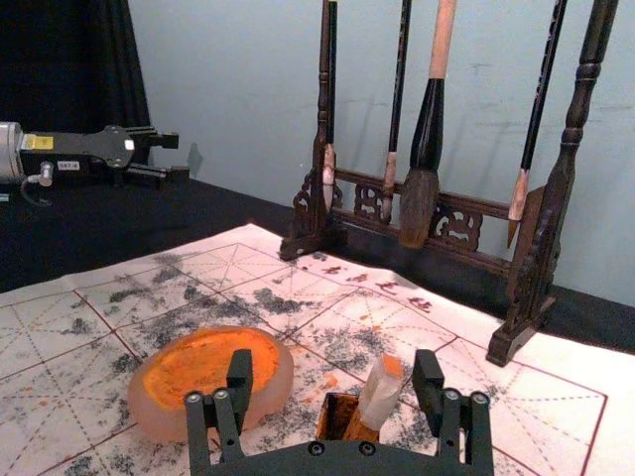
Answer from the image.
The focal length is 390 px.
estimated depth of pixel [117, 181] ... 38 cm
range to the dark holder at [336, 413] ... 20 cm
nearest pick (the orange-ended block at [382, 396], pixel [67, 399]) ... the orange-ended block at [382, 396]
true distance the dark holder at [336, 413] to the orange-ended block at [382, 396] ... 4 cm
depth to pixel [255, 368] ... 26 cm
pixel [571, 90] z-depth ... 37 cm
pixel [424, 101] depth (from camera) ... 31 cm
